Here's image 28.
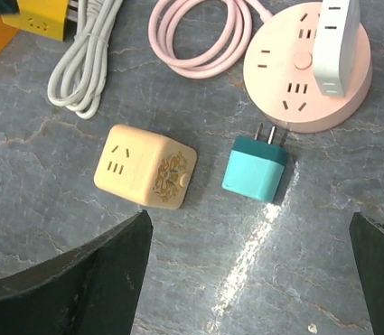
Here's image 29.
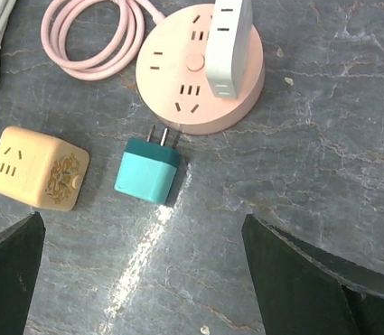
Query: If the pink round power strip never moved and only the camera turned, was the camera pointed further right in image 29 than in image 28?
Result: yes
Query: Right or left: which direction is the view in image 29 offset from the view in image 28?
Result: right
